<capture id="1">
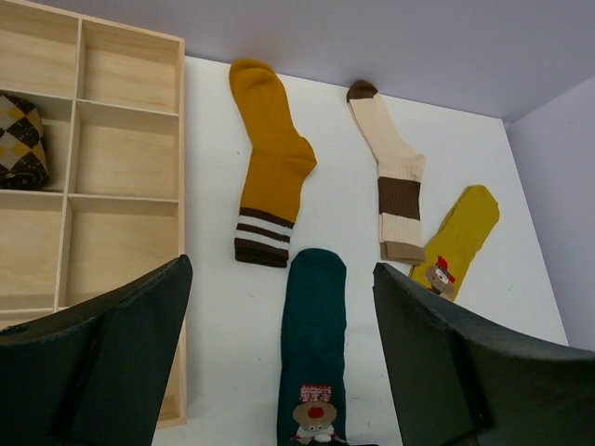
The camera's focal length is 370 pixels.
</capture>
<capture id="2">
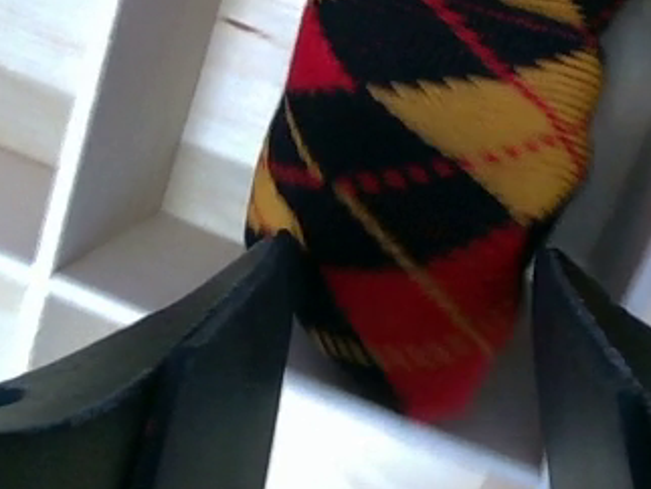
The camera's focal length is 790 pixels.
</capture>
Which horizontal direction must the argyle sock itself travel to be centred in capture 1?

right

